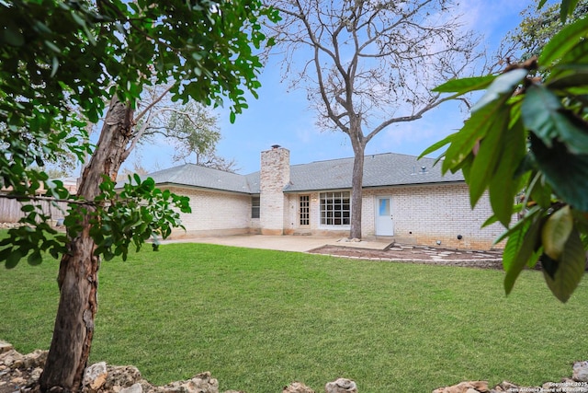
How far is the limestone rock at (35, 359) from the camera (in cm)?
235.2
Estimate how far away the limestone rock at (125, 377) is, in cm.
222.3
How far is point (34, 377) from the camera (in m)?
2.148
